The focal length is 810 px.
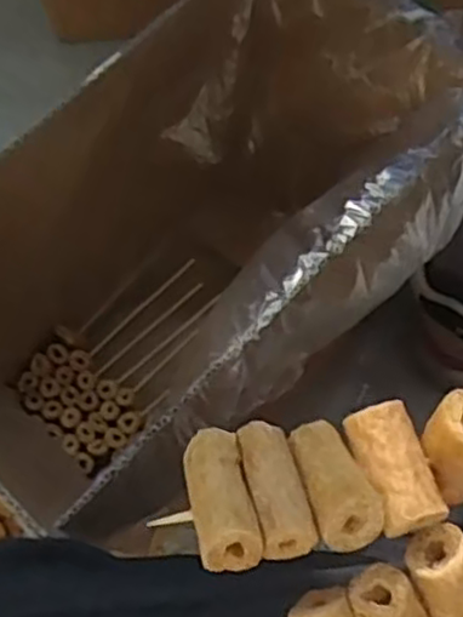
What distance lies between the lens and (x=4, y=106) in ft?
2.93

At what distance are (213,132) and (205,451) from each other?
437 mm

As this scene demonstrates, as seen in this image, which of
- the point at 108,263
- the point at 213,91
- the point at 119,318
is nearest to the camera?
the point at 213,91

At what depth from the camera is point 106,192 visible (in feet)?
2.06

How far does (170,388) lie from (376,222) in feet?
1.08

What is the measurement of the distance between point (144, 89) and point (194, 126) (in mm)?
74

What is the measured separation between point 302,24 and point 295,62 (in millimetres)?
35

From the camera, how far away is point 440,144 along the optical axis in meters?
0.50

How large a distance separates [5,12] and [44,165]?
48.4 cm

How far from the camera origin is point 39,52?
0.92 m

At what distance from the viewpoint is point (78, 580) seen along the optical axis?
0.39 meters

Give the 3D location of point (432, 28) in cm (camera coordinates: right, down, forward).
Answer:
(12.5, -17.6, 51.9)

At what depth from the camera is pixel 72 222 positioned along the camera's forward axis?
631mm

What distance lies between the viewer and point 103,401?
713 mm

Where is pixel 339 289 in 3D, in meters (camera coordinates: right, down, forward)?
(0.063, -0.011, 0.480)

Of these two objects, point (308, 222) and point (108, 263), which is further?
point (108, 263)

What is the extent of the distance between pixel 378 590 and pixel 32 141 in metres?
0.36

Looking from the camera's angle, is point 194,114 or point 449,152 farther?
point 194,114

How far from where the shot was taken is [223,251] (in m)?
0.76

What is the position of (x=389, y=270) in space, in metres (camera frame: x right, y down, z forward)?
(0.096, -0.023, 0.497)

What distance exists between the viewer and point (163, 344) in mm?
757

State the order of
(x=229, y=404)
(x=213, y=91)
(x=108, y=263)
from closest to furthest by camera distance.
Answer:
(x=229, y=404) → (x=213, y=91) → (x=108, y=263)
